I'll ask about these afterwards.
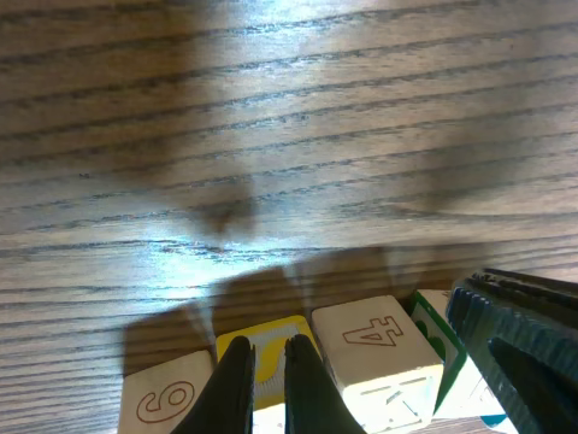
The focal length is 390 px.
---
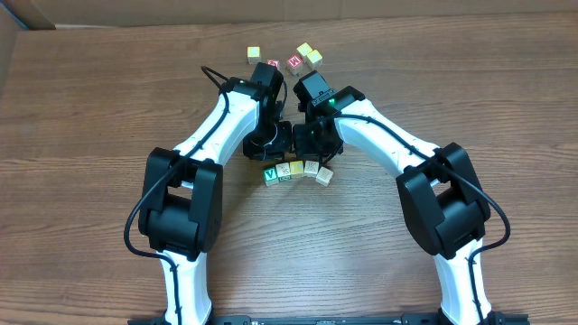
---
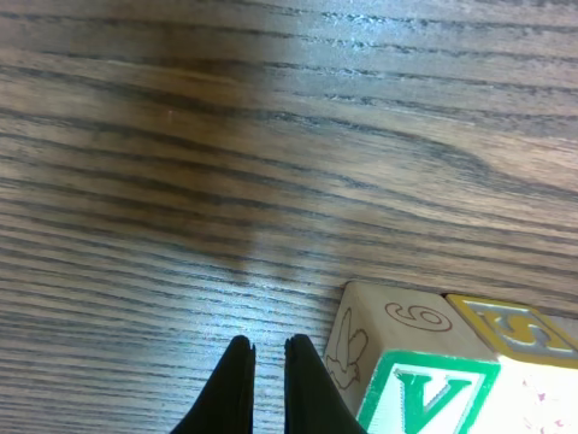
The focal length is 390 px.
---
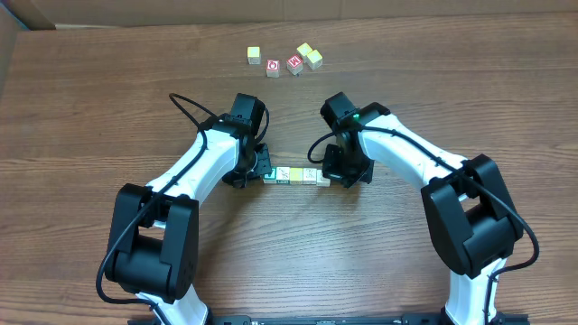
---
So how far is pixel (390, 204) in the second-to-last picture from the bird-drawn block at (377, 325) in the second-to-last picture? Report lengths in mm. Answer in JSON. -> {"answer_mm": 33}
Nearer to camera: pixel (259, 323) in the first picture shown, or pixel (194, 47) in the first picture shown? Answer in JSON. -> {"answer": "pixel (194, 47) in the first picture shown"}
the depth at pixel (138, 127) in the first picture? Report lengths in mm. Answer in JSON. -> {"answer_mm": 89}
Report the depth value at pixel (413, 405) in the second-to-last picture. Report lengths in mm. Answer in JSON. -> {"answer_mm": 90}
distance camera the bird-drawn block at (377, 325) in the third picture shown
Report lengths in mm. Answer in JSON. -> {"answer_mm": 94}
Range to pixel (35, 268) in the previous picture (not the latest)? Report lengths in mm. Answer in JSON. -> {"answer_mm": 102}
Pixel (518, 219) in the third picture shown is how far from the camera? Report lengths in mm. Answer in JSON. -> {"answer_mm": 113}
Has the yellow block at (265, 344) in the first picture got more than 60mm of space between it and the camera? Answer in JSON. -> {"answer": true}
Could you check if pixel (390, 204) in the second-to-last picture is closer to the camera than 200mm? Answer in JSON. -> {"answer": true}
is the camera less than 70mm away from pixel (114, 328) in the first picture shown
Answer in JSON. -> {"answer": false}
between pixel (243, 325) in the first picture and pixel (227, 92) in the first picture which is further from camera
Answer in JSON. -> {"answer": "pixel (243, 325) in the first picture"}
